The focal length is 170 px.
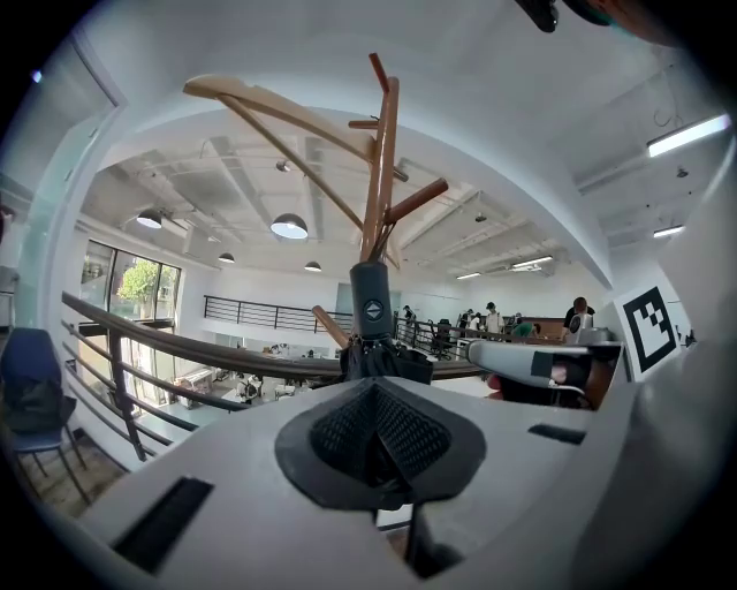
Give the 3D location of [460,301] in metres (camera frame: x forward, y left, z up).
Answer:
(6.219, -3.459, -0.305)

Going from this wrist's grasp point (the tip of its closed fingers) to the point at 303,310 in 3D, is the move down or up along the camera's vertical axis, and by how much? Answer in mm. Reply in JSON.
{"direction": "down", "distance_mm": 559}

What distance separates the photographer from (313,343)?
6.08 meters

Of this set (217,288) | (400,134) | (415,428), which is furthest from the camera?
(217,288)

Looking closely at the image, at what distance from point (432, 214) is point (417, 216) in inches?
16.39

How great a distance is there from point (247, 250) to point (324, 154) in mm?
4583

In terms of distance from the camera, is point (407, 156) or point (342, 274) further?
point (342, 274)

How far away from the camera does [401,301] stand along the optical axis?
6285 millimetres

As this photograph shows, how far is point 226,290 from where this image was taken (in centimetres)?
533.6

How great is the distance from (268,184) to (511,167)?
4.14 m

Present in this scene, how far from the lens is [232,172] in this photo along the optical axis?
2.31 m

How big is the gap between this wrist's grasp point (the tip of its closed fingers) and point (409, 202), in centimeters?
18.8

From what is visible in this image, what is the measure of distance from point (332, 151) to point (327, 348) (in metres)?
5.91

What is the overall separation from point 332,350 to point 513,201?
21.131 feet

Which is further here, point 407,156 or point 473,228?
point 473,228

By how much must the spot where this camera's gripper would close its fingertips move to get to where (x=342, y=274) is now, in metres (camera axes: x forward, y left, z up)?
(6.085, 0.983, 0.724)

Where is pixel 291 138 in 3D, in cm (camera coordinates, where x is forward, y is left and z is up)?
(198.8, 117.7, 234.7)

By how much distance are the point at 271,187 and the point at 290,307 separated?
396.3 cm

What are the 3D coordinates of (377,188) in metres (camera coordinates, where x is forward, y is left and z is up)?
(0.214, -0.010, 0.142)

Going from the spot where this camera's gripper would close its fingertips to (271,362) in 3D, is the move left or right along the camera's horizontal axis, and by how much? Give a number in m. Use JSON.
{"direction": "left", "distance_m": 0.384}

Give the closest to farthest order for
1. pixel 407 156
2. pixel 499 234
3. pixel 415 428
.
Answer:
1. pixel 415 428
2. pixel 407 156
3. pixel 499 234

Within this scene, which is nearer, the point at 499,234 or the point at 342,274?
the point at 499,234

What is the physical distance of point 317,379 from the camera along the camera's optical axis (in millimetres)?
611

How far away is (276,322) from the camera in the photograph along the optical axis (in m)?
5.83

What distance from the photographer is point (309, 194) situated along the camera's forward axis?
334.1 centimetres

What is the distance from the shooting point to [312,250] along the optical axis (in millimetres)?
5789

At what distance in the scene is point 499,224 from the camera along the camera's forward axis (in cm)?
334.7
